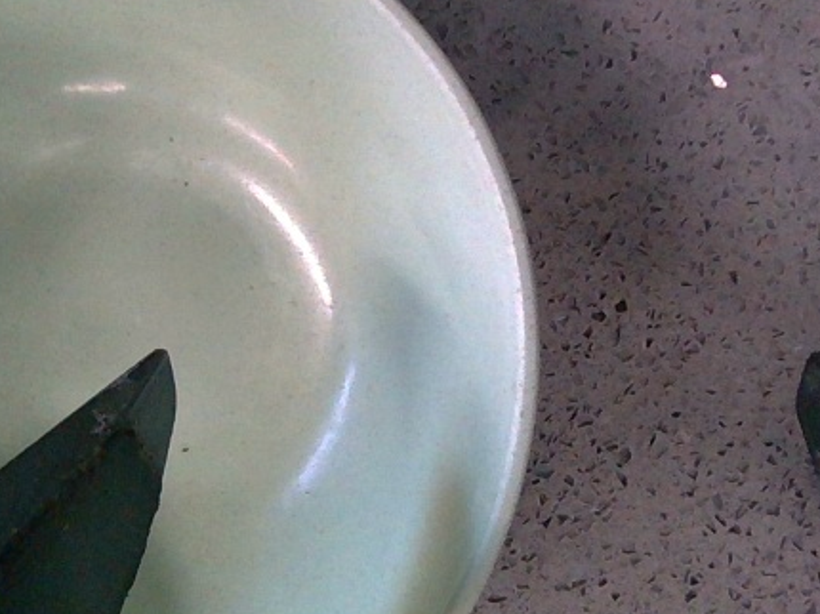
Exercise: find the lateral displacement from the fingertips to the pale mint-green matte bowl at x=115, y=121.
left 6.5 centimetres
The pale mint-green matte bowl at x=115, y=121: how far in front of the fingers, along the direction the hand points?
6.1 centimetres
